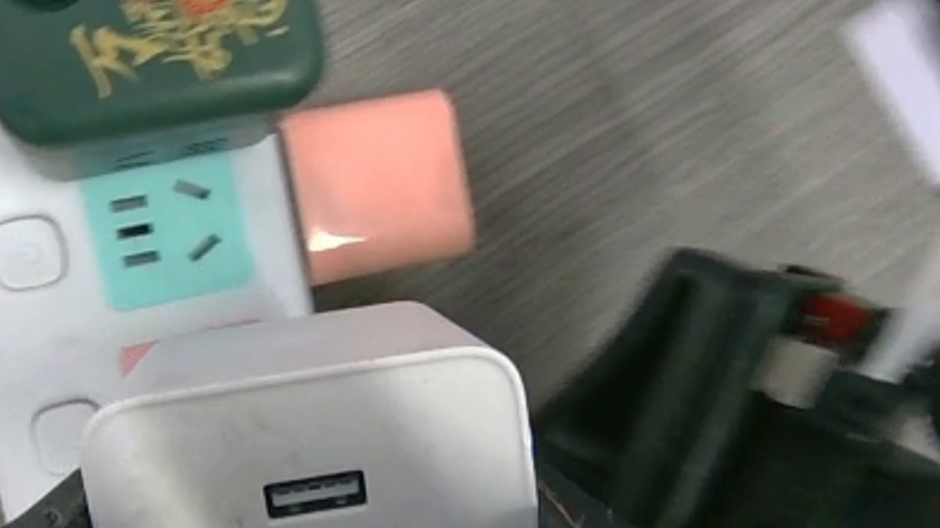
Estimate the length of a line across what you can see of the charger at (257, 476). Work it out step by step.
Real size ≈ 5.3 cm
Edge pixels: (89, 504), (530, 432)
Apparent size = √((530 − 89)² + (504 − 432)²) = 447 px
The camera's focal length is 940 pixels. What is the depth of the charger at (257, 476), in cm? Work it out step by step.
Distance = focal length × real size / apparent size = 940 × 5.3 / 447 = 11.1 cm
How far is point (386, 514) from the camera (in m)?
0.112
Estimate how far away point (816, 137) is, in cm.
27.8
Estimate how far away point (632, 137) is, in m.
0.265
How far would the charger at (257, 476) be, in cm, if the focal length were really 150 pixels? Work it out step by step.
Distance = focal length × real size / apparent size = 150 × 5.3 / 447 = 1.8 cm
